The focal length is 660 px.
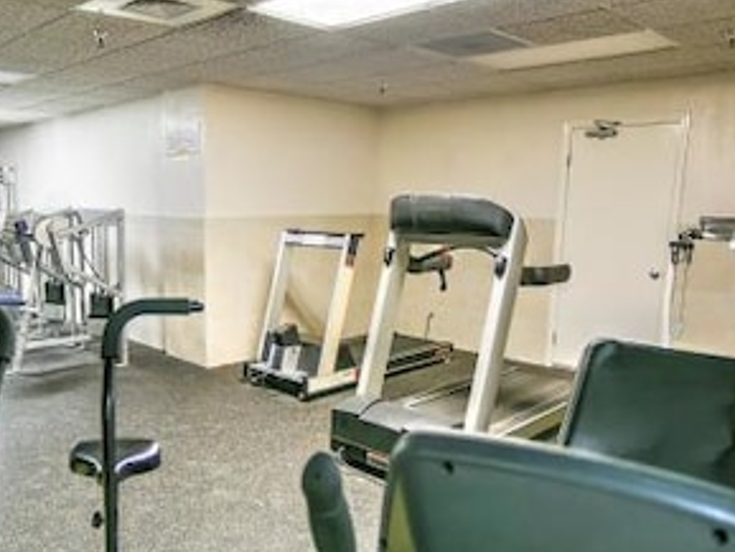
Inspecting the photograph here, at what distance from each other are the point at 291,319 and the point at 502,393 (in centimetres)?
215

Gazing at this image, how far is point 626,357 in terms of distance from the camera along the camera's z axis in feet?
5.63

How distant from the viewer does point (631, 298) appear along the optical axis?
200 inches

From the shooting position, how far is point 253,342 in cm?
550

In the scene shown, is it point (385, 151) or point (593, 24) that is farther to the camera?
point (385, 151)

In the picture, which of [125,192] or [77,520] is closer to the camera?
[77,520]

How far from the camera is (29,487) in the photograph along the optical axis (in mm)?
2843

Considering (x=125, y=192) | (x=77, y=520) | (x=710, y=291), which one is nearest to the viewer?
(x=77, y=520)

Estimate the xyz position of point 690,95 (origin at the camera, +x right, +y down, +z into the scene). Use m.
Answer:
(2.04, -1.16, 4.80)

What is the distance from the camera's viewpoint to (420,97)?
18.9 feet

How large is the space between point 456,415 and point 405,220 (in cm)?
112

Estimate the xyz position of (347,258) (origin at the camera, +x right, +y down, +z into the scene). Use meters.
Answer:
(-0.18, -0.11, 4.60)

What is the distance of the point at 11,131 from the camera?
755 centimetres

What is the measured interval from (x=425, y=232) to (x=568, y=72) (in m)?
2.17

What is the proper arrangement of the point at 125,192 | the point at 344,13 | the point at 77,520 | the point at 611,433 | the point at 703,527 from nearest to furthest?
1. the point at 703,527
2. the point at 611,433
3. the point at 77,520
4. the point at 344,13
5. the point at 125,192

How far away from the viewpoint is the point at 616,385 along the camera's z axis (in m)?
1.70

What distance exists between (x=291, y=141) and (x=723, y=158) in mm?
3070

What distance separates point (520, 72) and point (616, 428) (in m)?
3.50

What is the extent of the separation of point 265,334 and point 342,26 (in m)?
2.37

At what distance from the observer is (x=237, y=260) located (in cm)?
526

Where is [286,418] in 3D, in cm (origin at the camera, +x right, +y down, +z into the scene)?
(-53, 90, 405)

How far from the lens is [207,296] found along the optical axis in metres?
5.05

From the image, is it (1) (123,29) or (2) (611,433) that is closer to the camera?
(2) (611,433)
